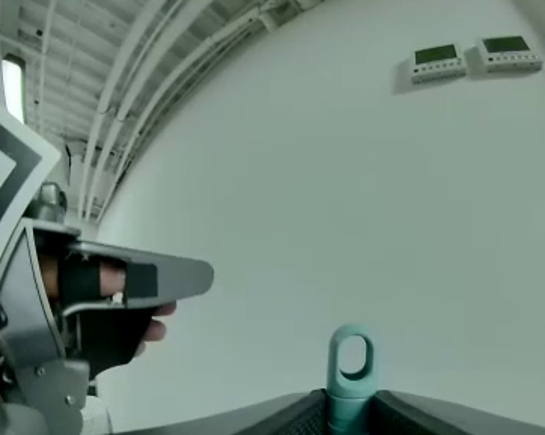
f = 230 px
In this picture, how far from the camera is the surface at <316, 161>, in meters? ~0.374m
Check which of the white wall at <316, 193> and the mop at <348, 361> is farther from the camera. the white wall
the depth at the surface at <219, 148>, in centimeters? ~70.9cm
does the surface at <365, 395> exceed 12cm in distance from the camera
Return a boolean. false
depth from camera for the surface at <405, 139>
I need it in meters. ~0.274m
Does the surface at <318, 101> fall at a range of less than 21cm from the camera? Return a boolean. false
